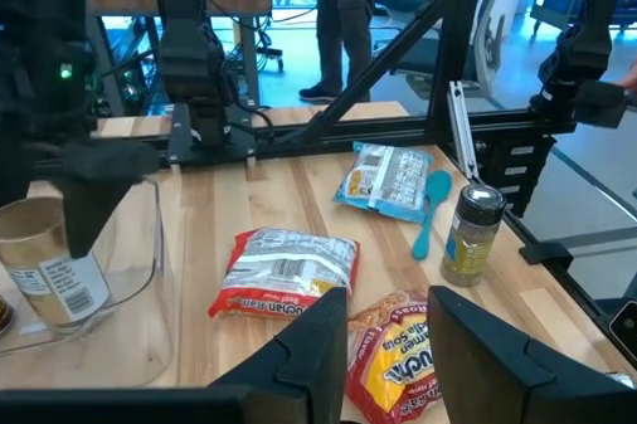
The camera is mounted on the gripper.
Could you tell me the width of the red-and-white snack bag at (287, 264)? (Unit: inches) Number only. 5.0
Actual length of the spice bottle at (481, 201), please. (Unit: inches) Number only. 4.3
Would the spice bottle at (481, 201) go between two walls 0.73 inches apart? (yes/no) no
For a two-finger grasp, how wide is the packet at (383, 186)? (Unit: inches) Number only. 4.0
